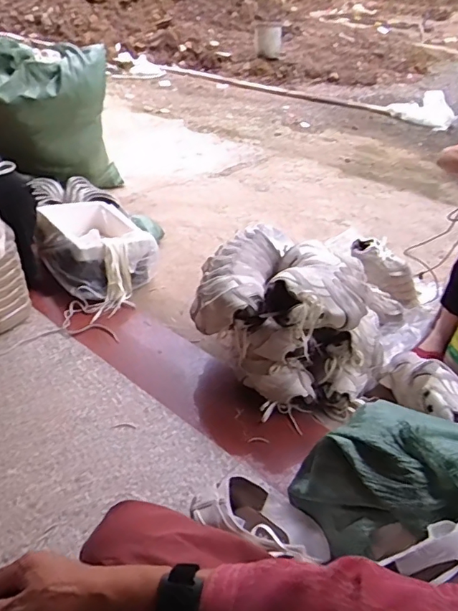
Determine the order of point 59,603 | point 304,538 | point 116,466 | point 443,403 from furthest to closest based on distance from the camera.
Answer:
point 443,403, point 116,466, point 304,538, point 59,603

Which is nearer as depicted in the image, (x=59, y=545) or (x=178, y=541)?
(x=178, y=541)

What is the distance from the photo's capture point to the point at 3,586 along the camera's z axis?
0.419m

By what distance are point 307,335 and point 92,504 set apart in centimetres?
58.1

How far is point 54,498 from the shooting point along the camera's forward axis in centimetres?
98.1

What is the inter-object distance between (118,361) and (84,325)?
0.595 ft

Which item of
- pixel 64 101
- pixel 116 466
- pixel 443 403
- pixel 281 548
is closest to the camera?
pixel 281 548

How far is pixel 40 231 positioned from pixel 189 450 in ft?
3.135

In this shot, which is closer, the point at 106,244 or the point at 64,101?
the point at 106,244

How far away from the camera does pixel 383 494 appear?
787 mm

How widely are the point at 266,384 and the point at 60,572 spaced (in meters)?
0.801

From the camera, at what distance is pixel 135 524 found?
516 millimetres

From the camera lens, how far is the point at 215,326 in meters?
1.166

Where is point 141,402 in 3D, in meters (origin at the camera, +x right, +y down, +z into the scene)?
(-0.218, 0.242, 1.197)

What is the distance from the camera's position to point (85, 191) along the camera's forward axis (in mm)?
2007

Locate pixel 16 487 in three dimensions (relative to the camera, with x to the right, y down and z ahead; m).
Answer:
(-0.444, 0.380, 0.998)

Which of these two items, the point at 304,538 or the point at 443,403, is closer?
the point at 304,538

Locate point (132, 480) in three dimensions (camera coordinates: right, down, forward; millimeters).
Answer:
(-205, 375, 1020)

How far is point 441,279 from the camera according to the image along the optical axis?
1.998m

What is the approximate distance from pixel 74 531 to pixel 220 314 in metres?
0.548

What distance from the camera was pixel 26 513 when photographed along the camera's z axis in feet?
3.132

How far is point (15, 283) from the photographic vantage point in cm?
133.1

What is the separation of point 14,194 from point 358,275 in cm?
93.0
